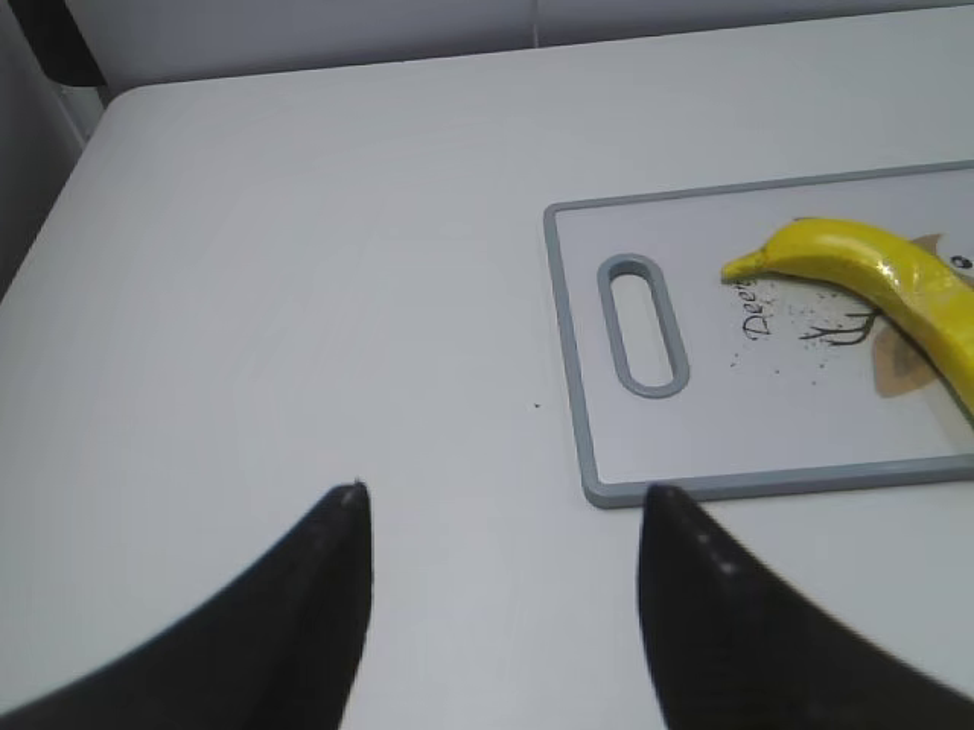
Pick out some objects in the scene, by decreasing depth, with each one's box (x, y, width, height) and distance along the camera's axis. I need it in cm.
- yellow banana: [721, 219, 253, 195]; 40.2 cm
- white cutting board: [546, 164, 428, 342]; 39.3 cm

